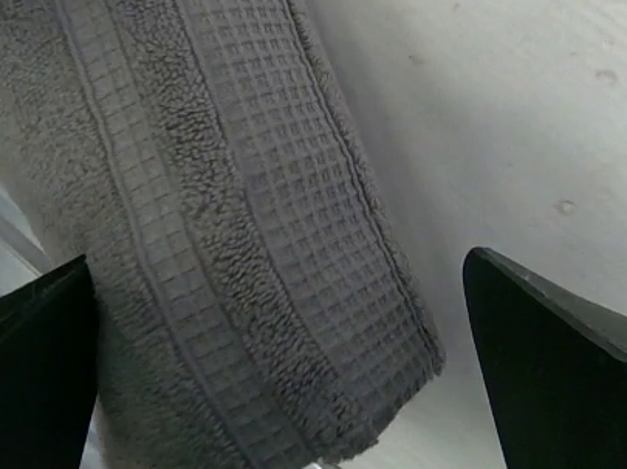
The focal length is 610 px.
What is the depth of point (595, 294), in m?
0.167
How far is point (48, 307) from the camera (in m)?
0.107
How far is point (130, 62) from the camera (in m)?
0.124
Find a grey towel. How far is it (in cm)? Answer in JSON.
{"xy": [115, 23], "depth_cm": 12.4}
